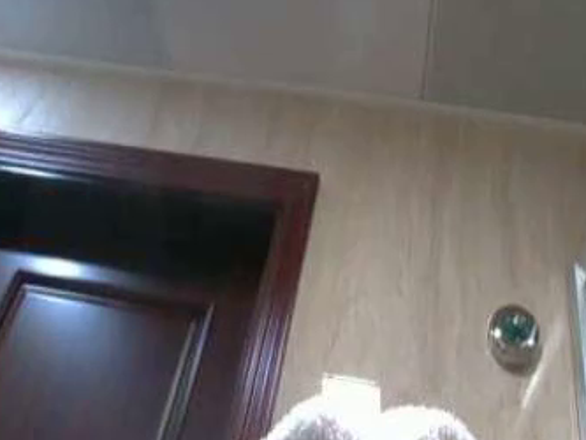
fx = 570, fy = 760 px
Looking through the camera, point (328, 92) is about 1.4 meters away.
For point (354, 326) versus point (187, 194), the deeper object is point (187, 194).
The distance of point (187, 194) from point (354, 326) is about 0.4 meters.
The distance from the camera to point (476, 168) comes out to 1.2 meters.
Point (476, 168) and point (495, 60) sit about 0.2 meters from each other.
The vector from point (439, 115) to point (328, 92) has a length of 0.3 meters.
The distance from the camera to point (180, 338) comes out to 1.2 meters.
